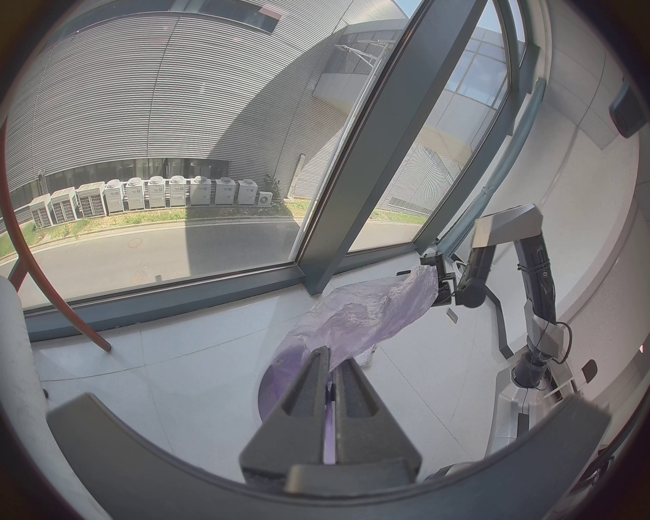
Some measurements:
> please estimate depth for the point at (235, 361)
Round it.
About 0.43 meters
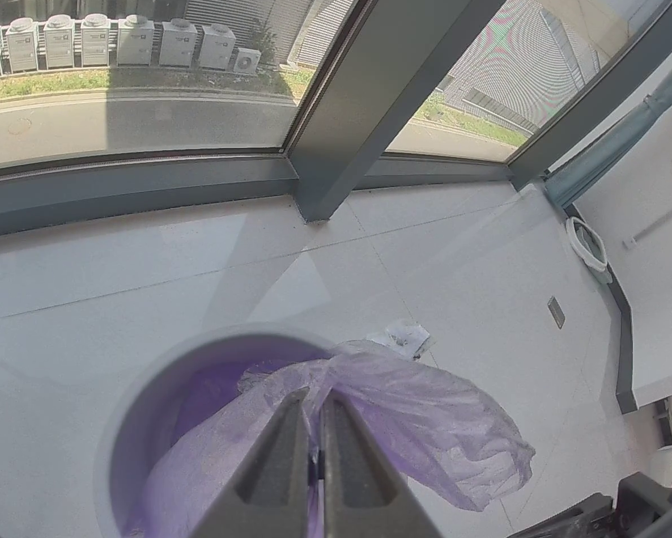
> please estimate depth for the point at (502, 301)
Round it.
About 0.85 meters
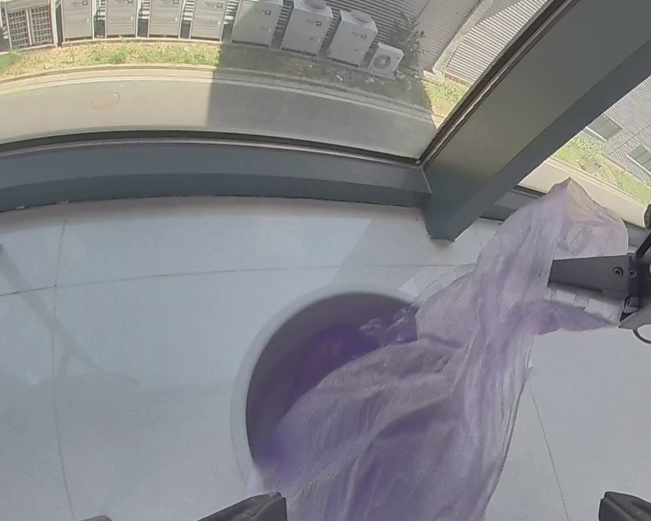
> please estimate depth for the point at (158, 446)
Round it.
About 0.37 meters
